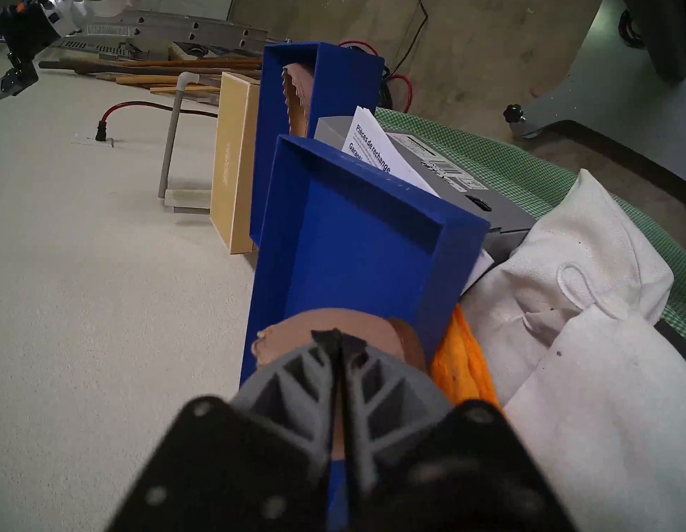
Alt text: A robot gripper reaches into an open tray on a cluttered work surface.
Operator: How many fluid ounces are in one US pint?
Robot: There are 16 US fluid ounces in one US pint.
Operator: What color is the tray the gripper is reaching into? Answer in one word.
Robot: Blue
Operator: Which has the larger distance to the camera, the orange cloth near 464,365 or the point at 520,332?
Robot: the point at 520,332
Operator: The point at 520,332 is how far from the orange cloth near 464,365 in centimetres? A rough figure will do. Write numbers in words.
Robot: nine centimetres
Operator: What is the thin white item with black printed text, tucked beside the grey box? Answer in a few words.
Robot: A printed paper or booklet
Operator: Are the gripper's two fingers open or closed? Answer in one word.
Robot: Closed
